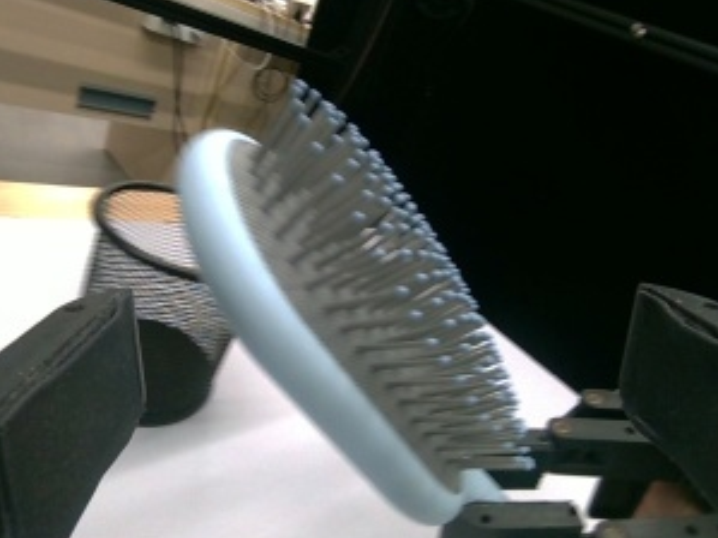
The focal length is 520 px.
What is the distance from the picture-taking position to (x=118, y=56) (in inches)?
51.80

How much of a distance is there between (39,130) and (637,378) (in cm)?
224.7

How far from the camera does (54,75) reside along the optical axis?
1254 mm

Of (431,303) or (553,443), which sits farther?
(553,443)

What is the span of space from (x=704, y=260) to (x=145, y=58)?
139.0 centimetres

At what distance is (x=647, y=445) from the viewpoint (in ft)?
0.617

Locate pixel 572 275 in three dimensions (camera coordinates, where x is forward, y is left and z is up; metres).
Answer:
(1.232, -0.491, -0.014)

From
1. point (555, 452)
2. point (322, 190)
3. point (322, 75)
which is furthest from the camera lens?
point (322, 75)

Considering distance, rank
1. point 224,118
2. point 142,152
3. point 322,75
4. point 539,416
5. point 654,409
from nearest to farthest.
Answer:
point 654,409, point 539,416, point 322,75, point 224,118, point 142,152

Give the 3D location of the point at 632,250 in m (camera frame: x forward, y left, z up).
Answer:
(1.139, -0.579, 0.038)

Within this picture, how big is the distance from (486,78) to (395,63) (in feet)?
0.829

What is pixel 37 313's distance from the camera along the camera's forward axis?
28.9 centimetres

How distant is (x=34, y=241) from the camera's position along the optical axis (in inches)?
13.50

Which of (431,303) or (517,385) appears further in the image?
(517,385)

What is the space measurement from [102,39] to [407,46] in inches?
31.14

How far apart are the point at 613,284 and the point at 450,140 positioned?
579 millimetres

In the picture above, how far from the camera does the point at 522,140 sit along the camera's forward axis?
130.9 cm

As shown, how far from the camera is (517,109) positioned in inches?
51.59

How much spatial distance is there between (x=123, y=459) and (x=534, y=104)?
1.262 meters

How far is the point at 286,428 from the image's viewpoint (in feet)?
0.985

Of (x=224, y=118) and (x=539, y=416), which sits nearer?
(x=539, y=416)

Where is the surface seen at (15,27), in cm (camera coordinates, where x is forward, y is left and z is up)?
(113.9, 78.2, 55.0)

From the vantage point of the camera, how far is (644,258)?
1.122 m
